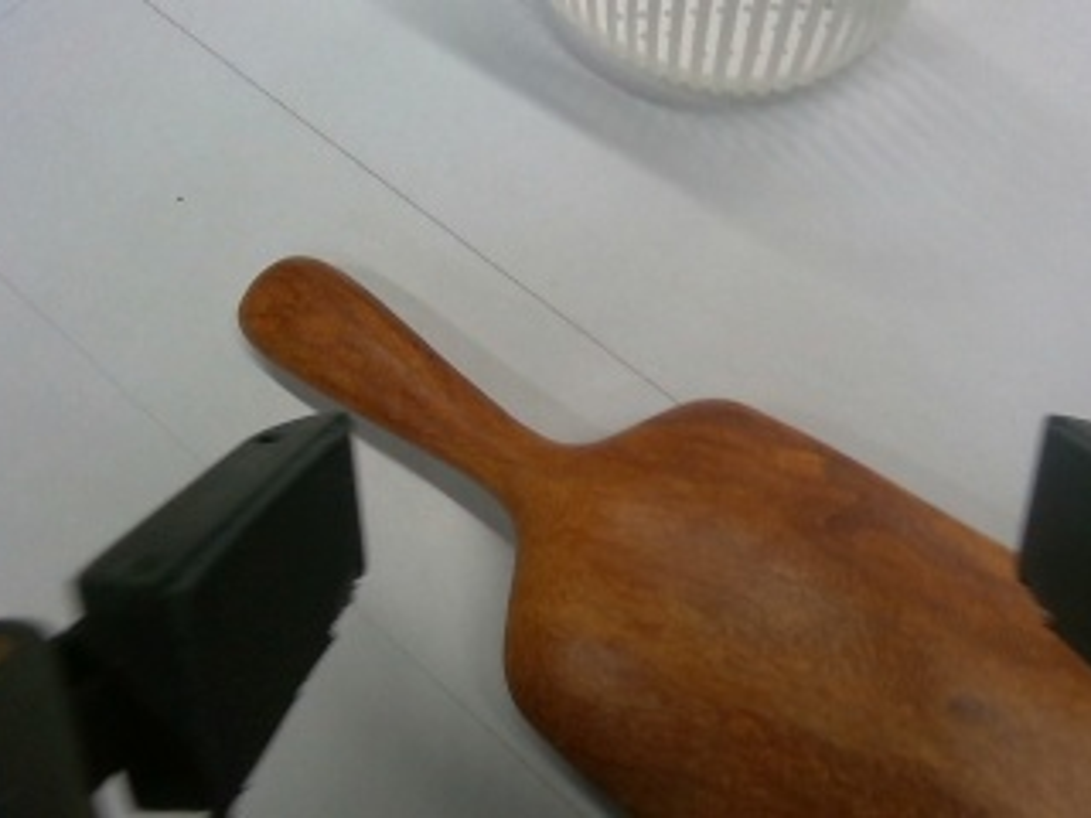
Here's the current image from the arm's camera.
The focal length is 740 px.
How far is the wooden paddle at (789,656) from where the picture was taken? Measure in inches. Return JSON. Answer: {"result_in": 5.3}
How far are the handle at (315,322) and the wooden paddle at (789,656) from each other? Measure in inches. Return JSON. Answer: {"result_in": 5.3}
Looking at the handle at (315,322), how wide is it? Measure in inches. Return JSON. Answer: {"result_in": 0.9}
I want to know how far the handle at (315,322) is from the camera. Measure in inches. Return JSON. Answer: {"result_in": 7.3}
